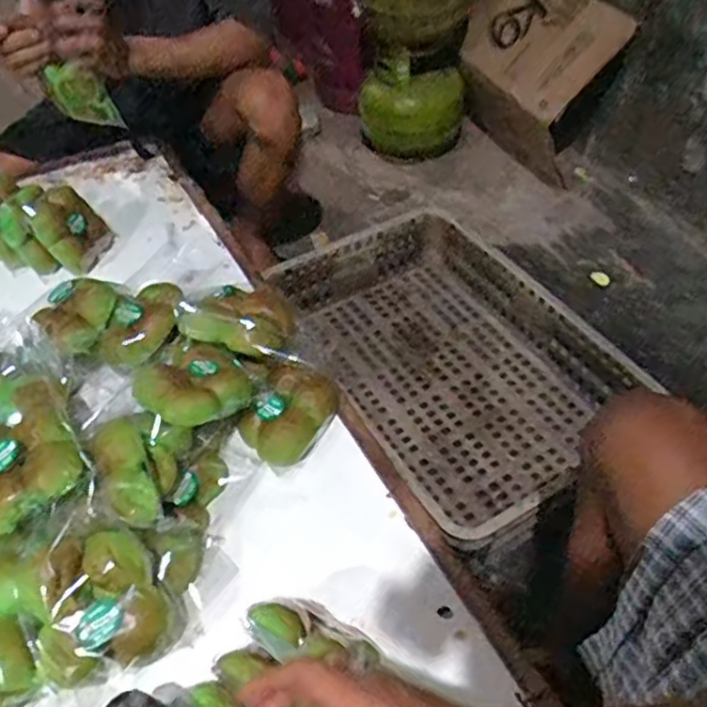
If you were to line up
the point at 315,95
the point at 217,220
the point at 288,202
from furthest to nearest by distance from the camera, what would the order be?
the point at 315,95
the point at 288,202
the point at 217,220

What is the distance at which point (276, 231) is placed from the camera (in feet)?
4.52

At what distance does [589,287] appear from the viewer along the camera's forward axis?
1.31m

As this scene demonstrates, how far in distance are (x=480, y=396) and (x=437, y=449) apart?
0.430ft

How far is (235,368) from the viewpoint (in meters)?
0.76

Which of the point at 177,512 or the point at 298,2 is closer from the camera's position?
the point at 177,512

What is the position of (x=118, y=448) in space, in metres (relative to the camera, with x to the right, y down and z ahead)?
(-0.223, 0.091, 0.642)

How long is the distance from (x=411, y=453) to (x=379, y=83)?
839mm

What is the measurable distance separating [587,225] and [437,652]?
3.472ft

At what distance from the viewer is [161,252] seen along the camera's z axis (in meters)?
1.02

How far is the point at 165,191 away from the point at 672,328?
0.94 meters

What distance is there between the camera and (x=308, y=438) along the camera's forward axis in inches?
29.74

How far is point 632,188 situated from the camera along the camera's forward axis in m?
1.30

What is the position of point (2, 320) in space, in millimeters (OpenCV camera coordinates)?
(-426, -41, 818)

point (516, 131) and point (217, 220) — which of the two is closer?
point (217, 220)

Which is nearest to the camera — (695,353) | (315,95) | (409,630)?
(409,630)

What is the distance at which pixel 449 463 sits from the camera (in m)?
1.04

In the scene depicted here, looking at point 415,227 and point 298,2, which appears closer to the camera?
point 415,227

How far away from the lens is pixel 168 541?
24.68 inches

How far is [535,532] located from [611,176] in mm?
754

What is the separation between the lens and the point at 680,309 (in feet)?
4.03

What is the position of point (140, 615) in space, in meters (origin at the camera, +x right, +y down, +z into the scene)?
(-0.182, 0.224, 0.577)

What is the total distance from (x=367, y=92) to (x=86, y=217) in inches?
30.69
